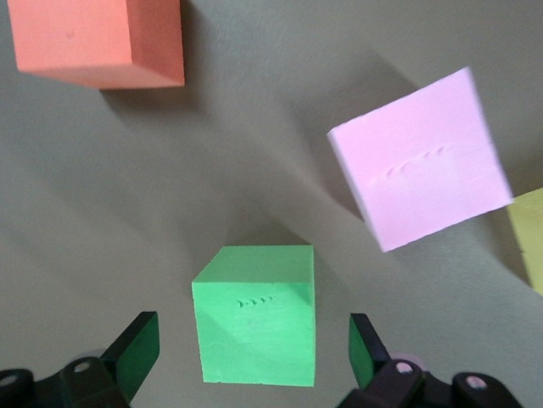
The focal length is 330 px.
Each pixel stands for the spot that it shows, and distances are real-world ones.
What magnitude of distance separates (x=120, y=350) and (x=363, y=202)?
11.6 cm

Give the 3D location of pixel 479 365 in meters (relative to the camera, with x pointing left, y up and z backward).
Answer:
(-0.140, -0.107, -0.221)

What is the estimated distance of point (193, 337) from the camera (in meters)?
0.245

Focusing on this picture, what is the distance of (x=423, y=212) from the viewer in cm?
14.8

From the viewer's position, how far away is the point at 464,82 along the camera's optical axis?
136 mm

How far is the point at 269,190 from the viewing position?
21.6 cm

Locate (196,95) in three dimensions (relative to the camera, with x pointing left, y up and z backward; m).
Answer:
(0.050, 0.072, -0.210)

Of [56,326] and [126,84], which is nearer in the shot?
[126,84]

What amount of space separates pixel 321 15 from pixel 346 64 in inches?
1.24

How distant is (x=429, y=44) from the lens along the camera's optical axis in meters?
0.188

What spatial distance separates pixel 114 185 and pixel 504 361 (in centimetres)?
29.1

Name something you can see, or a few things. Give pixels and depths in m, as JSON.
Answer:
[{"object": "green block", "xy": [254, 327], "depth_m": 0.170}]

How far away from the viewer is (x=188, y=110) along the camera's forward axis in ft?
0.698

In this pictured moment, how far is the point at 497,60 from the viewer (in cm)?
18.6

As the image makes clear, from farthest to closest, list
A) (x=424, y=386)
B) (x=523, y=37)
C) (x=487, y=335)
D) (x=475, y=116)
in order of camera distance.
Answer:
(x=487, y=335)
(x=523, y=37)
(x=475, y=116)
(x=424, y=386)

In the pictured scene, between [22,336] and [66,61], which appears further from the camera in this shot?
[22,336]

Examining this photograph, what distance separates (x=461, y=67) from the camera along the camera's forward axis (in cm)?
18.9

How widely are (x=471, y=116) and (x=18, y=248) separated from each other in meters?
0.308
